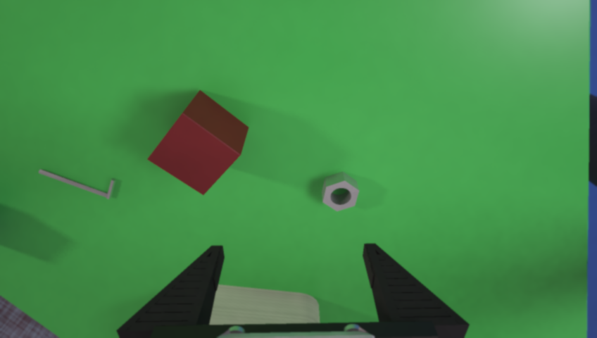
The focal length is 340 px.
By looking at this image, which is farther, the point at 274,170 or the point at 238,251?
the point at 238,251

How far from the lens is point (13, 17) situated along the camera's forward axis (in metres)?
0.20

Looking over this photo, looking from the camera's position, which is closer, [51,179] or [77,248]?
[51,179]

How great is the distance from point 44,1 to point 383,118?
22.6 centimetres

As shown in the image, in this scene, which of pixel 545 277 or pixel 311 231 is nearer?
pixel 311 231

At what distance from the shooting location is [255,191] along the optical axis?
0.27 m

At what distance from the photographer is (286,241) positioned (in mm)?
303

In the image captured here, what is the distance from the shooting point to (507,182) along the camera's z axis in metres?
0.27

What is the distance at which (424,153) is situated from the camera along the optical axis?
0.26m

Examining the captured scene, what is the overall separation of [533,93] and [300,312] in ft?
0.87

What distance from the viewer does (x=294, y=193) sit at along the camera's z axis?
0.903 ft

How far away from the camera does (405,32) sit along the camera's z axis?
0.21 m

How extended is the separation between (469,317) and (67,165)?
41.2 cm

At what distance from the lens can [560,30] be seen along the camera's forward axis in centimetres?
21.0

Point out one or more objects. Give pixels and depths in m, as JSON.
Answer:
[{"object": "hex key", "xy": [81, 185], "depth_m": 0.268}, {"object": "nut", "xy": [343, 198], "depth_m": 0.270}, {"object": "block", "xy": [200, 144], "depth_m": 0.204}]

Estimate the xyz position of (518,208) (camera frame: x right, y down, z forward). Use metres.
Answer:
(0.186, 0.033, 0.284)

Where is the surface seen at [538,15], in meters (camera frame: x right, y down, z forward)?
(0.147, -0.094, 0.205)

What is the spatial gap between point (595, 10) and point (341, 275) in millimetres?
1175
